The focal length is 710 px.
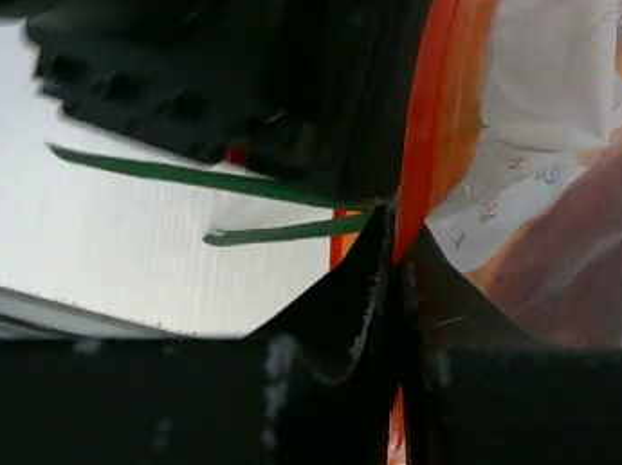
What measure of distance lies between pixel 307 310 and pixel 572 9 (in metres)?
0.264

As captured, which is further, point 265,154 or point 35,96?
point 35,96

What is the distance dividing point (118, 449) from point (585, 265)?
12.27 inches

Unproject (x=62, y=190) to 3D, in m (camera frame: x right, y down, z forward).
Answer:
(-0.124, -0.023, 0.368)

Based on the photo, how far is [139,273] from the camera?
36.5cm

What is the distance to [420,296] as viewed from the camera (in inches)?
4.02

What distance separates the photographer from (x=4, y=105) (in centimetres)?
36.9

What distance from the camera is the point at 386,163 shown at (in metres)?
0.160

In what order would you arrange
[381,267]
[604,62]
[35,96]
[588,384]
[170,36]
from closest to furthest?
[588,384], [381,267], [170,36], [604,62], [35,96]

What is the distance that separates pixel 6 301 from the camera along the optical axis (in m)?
0.387

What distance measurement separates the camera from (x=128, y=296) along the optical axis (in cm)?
36.8

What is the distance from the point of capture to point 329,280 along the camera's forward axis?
11.2 centimetres

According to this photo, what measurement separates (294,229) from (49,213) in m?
0.127

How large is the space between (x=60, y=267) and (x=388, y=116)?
262 millimetres

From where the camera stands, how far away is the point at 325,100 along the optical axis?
16.0 cm

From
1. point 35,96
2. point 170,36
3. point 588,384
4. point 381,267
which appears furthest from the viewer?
point 35,96

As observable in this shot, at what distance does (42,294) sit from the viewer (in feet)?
1.248

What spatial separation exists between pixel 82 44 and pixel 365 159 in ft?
0.236

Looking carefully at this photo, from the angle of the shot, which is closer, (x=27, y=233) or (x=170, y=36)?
(x=170, y=36)

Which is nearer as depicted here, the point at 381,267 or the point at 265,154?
the point at 381,267

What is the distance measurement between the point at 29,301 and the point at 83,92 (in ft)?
0.766

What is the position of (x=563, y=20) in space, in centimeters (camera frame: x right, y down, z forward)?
(11.6, -9.8, 30.7)

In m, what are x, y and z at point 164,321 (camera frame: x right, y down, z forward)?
(-0.071, 0.042, 0.365)
